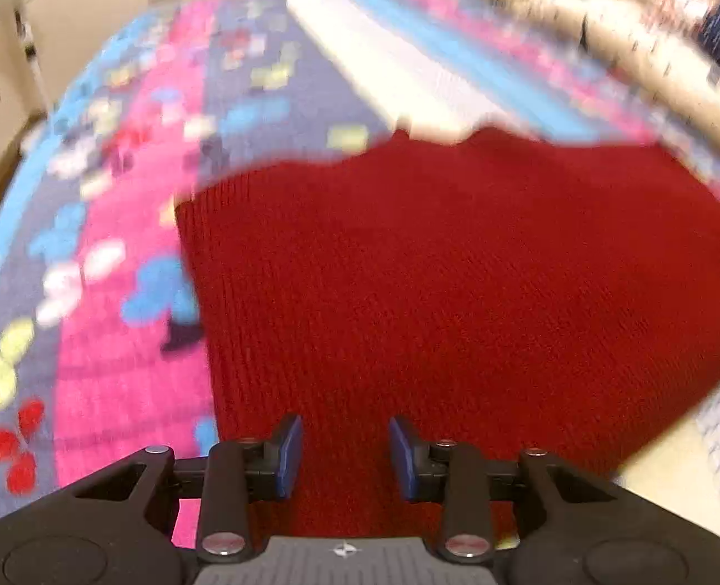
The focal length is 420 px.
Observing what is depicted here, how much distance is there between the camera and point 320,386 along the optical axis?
0.189 meters

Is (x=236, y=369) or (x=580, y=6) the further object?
(x=580, y=6)

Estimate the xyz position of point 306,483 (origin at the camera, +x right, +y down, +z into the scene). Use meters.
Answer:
(-0.022, 0.079, 0.157)

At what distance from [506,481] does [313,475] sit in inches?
3.68

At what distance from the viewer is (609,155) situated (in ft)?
1.219

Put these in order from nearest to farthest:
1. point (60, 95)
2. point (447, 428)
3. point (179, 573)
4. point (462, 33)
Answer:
point (179, 573) < point (447, 428) < point (462, 33) < point (60, 95)

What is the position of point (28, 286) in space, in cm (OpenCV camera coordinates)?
(-27.2, -1.1, 26.0)

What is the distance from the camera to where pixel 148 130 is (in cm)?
42.8

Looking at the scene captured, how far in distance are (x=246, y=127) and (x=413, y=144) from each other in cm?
19.6

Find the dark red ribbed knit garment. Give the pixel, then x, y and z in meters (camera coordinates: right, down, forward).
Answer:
(471,297), at (0.063, 0.002, 0.227)

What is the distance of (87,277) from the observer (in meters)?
0.267

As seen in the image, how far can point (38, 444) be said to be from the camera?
180 millimetres

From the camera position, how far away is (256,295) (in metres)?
0.224

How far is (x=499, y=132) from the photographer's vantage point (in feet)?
1.208

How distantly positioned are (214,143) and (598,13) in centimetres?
105.8

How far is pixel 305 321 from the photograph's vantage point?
0.213 metres

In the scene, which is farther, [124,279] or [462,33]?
[462,33]

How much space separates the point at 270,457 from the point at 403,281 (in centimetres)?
15.0
